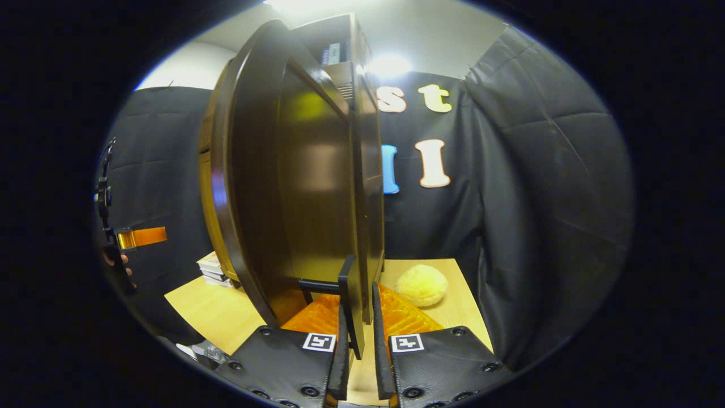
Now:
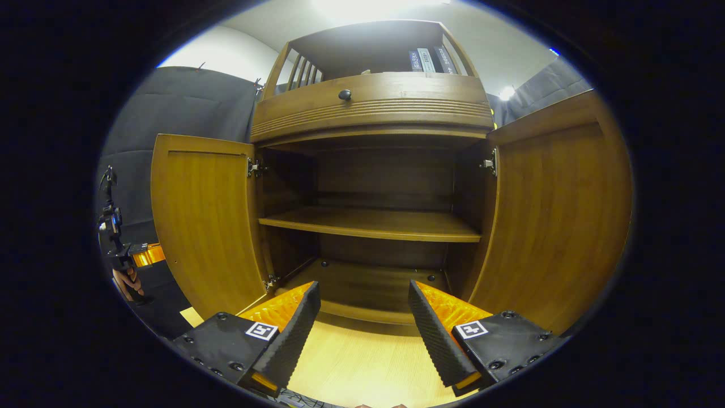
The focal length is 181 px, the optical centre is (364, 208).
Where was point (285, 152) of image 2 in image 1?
hidden
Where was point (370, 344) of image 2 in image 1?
hidden
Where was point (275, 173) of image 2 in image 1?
hidden
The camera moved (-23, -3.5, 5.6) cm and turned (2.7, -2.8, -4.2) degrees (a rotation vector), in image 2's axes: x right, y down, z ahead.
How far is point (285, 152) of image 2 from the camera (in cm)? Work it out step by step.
In image 1: hidden, so can't triangulate
Estimated depth ≈ 48.9 cm
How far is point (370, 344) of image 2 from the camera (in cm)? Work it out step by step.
In image 1: hidden, so can't triangulate
Estimated depth ≈ 37.8 cm
